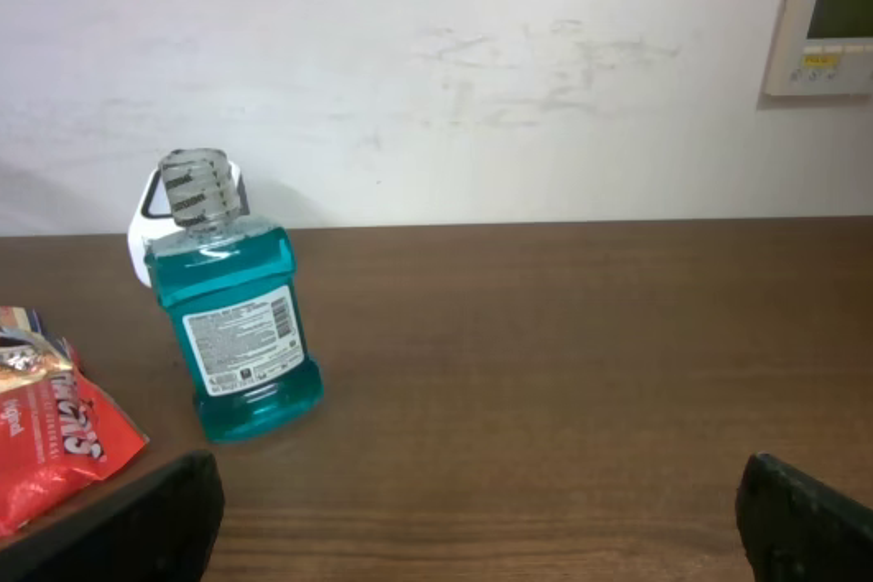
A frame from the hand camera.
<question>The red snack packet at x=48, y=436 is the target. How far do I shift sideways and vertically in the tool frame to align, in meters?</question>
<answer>In the gripper frame, pointing the fingers straight at the red snack packet at x=48, y=436 calls for a shift of 0.240 meters left and 0.129 meters down.</answer>
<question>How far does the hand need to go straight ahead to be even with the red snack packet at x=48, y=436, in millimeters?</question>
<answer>Something like 159 millimeters.</answer>
